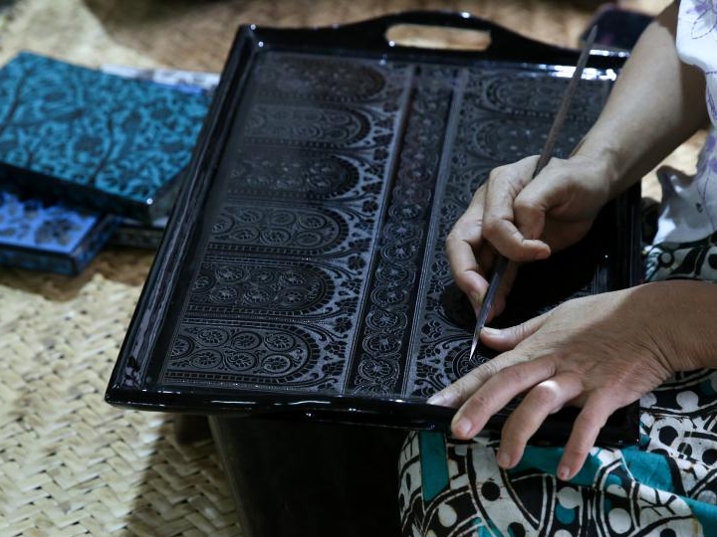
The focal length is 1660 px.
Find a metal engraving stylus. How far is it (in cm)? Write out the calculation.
Pixel: (539, 166)
Opposite edges: (468, 358), (594, 26)
Apparent size = √((594 - 468)² + (358 - 26)²) = 355 px
True size ≈ 25.0 cm
Distance = focal length · true size / apparent size = 1660 · 25.0 / 355 = 116.9 cm
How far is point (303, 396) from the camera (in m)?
1.10
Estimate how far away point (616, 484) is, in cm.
107.9
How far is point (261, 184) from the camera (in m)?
1.28
